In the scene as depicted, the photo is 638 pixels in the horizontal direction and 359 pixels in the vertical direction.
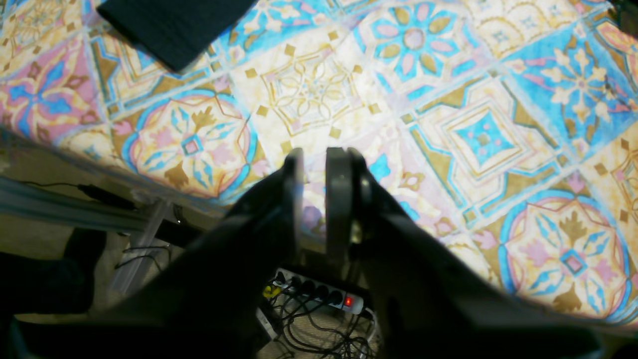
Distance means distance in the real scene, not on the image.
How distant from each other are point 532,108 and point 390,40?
0.366ft

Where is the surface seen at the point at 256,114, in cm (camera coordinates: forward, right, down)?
(18.6, -4.6, -4.7)

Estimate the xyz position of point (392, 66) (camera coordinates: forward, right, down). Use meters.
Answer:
(0.196, 0.049, -0.084)

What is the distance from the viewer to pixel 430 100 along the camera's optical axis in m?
0.190

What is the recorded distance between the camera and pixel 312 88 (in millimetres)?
191

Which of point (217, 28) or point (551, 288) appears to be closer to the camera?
point (551, 288)

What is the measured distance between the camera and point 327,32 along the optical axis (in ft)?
0.669

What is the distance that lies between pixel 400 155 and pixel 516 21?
14.3cm

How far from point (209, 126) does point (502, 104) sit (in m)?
0.204

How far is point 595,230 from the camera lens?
0.172m

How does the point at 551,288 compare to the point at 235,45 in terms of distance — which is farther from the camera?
the point at 235,45

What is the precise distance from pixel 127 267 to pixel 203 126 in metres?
1.069

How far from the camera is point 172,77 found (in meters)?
0.194

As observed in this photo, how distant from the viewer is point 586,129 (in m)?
0.186

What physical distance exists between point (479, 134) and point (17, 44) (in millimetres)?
352

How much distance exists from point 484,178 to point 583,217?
0.068 metres

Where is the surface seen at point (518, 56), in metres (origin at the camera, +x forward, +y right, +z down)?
(0.197, 0.143, -0.092)

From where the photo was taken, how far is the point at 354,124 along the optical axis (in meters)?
0.185

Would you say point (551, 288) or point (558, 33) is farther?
point (558, 33)

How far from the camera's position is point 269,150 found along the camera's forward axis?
17.9 centimetres

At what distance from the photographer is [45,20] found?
0.209 meters
